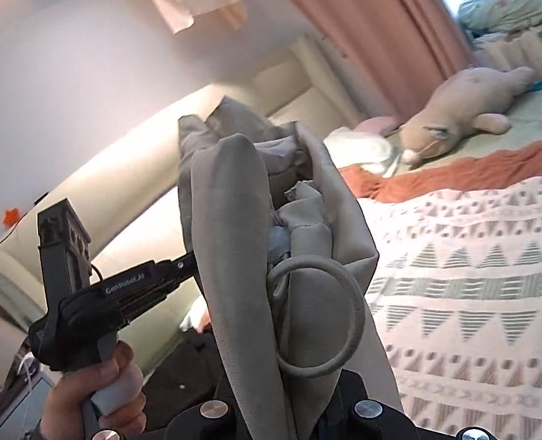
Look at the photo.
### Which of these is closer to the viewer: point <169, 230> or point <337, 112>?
point <169, 230>

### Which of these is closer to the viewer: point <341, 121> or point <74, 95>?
point <74, 95>

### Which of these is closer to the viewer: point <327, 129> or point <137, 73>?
point <137, 73>

